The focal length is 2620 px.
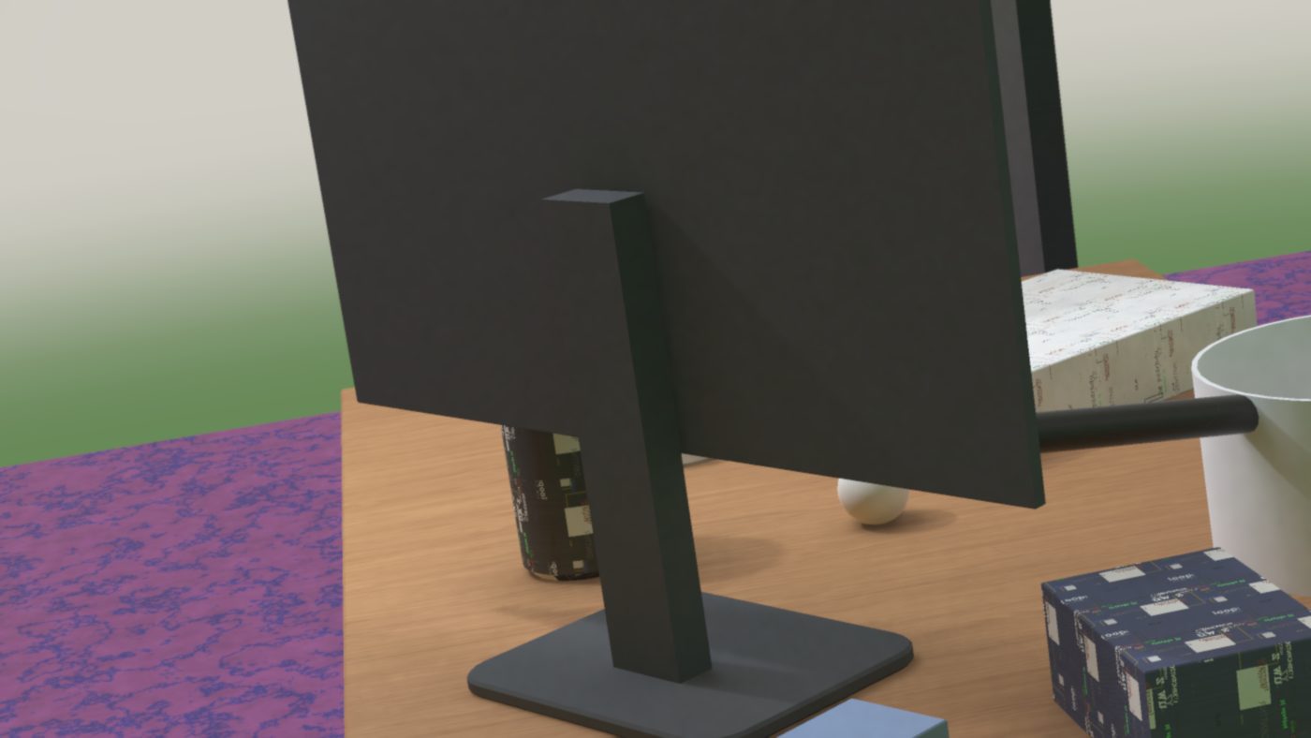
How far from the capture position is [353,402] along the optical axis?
2.222 metres

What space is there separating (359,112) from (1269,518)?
57.8 centimetres

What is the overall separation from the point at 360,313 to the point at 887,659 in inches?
16.10

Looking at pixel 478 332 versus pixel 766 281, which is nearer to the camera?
pixel 766 281

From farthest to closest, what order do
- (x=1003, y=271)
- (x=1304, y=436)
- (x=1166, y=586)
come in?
(x=1304, y=436) > (x=1166, y=586) > (x=1003, y=271)

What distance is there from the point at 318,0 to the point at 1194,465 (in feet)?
2.107

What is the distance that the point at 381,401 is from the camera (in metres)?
1.626

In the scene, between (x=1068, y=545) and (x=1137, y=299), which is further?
(x=1137, y=299)

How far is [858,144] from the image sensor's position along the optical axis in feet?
4.160

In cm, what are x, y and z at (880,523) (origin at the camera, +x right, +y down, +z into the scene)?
(14.5, 9.9, 168.6)

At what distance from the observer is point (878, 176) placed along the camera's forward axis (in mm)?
1264

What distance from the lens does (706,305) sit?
138.0 centimetres

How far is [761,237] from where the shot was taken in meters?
1.335

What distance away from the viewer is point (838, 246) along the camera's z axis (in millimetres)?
1296

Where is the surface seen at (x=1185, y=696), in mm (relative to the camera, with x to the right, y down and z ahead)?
(246, 152, 1217)

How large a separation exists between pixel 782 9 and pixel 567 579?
20.12 inches

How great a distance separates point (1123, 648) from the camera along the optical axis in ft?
4.077
